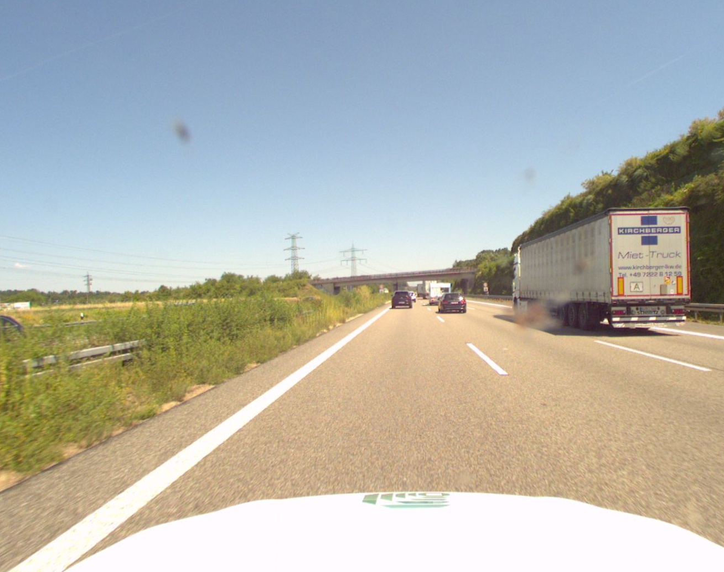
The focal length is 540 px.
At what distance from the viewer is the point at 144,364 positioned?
382 inches

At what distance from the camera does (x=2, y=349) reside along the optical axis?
6.38m

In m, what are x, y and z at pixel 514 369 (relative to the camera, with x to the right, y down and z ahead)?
(2.94, 1.57, 10.04)

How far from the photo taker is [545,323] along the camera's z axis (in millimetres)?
23325

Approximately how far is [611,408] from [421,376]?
3617 mm

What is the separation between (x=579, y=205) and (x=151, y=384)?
222 ft

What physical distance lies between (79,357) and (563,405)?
693 centimetres

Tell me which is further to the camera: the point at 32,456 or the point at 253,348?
the point at 253,348

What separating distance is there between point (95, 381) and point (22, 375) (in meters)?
1.49

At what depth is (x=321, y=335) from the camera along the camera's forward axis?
65.5ft

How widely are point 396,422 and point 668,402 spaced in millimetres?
3692

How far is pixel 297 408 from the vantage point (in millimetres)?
7080

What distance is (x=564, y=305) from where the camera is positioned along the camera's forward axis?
70.9 feet

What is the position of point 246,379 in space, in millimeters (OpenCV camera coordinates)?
(-2013, 1639, 9717)

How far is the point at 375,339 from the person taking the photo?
17.3 meters

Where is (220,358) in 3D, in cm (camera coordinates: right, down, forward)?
(-280, 144, 1107)

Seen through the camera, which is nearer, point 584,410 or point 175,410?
point 584,410

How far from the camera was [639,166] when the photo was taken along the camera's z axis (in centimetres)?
5088

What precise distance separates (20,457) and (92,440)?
75 cm

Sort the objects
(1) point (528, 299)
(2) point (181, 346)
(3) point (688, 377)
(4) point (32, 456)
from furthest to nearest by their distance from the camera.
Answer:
1. (1) point (528, 299)
2. (2) point (181, 346)
3. (3) point (688, 377)
4. (4) point (32, 456)

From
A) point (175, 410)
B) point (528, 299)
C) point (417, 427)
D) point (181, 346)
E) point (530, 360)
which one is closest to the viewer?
point (417, 427)

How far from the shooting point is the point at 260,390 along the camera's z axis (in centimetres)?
858

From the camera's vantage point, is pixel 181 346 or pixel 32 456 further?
pixel 181 346
